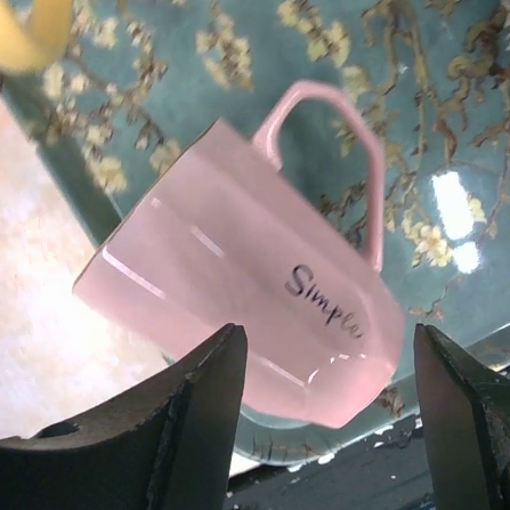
(1) Spatially speaking, is the gripper on the right-hand side of the yellow mug located at (19,46)? Write 1 for yes and 0 for no.
Solution: 1
(2) Does a 6cm forward stroke of the gripper leave the fingertips short of the yellow mug located at (19,46)? Write 1 for yes and 0 for no.
Solution: 0
